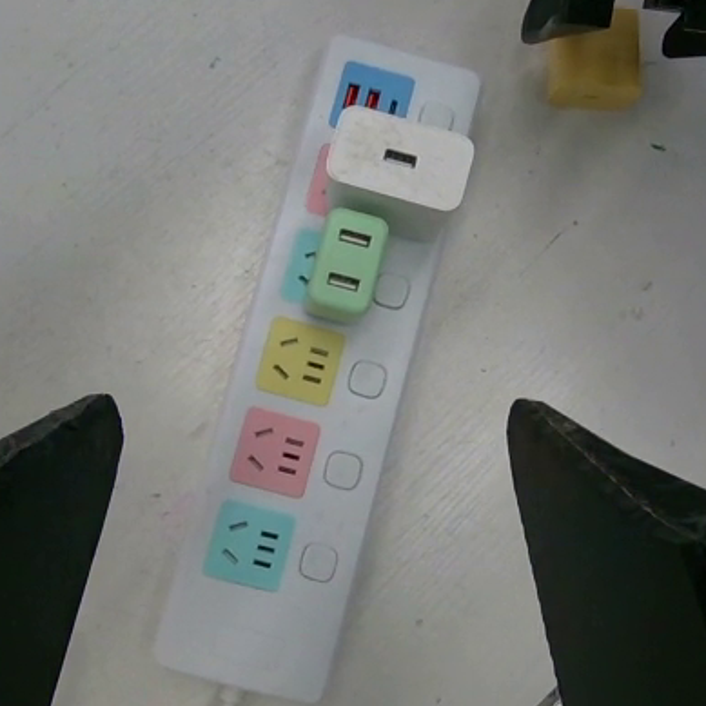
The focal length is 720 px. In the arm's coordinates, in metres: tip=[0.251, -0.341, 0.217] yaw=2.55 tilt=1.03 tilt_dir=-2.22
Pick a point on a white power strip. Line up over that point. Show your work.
White power strip: pixel (267, 563)
Spot straight below the gripper: (293, 427)
Gap right in the image ≈ -0.011 m
Gap up in the image ≈ -0.059 m
Image right, in the arm's axes = (cos(yaw), sin(yaw)) = (cos(2.55), sin(2.55)) = (-0.830, 0.558)
Image up, in the arm's axes = (-sin(yaw), cos(yaw)) = (-0.558, -0.830)
Move = gap right × image right + gap up × image up = -0.011 × (-0.830, 0.558) + (-0.059) × (-0.558, -0.830) = (0.042, 0.043) m
Target = tip + move = (0.251, -0.341) + (0.042, 0.043) = (0.293, -0.298) m
Length of the move = √(0.042² + 0.043²) = 0.060 m
Lined up to begin with (within 0.02 m)? 0.060 ≥ 0.02, so no
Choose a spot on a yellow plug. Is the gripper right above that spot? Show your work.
Yellow plug: pixel (594, 66)
Spot straight below the gripper: (293, 427)
Gap right in the image ≈ 0.145 m
Gap up in the image ≈ 0.173 m
Image right, in the arm's axes = (cos(yaw), sin(yaw)) = (cos(2.55), sin(2.55)) = (-0.830, 0.558)
Image up, in the arm's axes = (-sin(yaw), cos(yaw)) = (-0.558, -0.830)
Move = gap right × image right + gap up × image up = 0.145 × (-0.830, 0.558) + 0.173 × (-0.558, -0.830) = (-0.217, -0.063) m
Target = tip + move = (0.251, -0.341) + (-0.217, -0.063) = (0.034, -0.404) m
Length of the move = √((-0.217)² + (-0.063)²) = 0.226 m
Lined up (within 0.02 m)? 0.226 ≥ 0.02, so no
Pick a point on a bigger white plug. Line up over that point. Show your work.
Bigger white plug: pixel (396, 169)
Spot straight below the gripper: (293, 427)
Gap right in the image ≈ 0.037 m
Gap up in the image ≈ 0.097 m
Image right, in the arm's axes = (cos(yaw), sin(yaw)) = (cos(2.55), sin(2.55)) = (-0.830, 0.558)
Image up, in the arm's axes = (-sin(yaw), cos(yaw)) = (-0.558, -0.830)
Move = gap right × image right + gap up × image up = 0.037 × (-0.830, 0.558) + 0.097 × (-0.558, -0.830) = (-0.085, -0.060) m
Target = tip + move = (0.251, -0.341) + (-0.085, -0.060) = (0.166, -0.401) m
Length of the move = √((-0.085)² + (-0.060)²) = 0.104 m
Lined up to begin with (within 0.02 m)? 0.104 ≥ 0.02, so no
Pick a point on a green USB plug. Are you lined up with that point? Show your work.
Green USB plug: pixel (340, 291)
Spot straight below the gripper: (293, 427)
Gap right in the image ≈ 0.017 m
Gap up in the image ≈ 0.052 m
Image right, in the arm's axes = (cos(yaw), sin(yaw)) = (cos(2.55), sin(2.55)) = (-0.830, 0.558)
Image up, in the arm's axes = (-sin(yaw), cos(yaw)) = (-0.558, -0.830)
Move = gap right × image right + gap up × image up = 0.017 × (-0.830, 0.558) + 0.052 × (-0.558, -0.830) = (-0.043, -0.034) m
Target = tip + move = (0.251, -0.341) + (-0.043, -0.034) = (0.208, -0.375) m
Length of the move = √((-0.043)² + (-0.034)²) = 0.055 m
Lined up (within 0.02 m)? 0.055 ≥ 0.02, so no
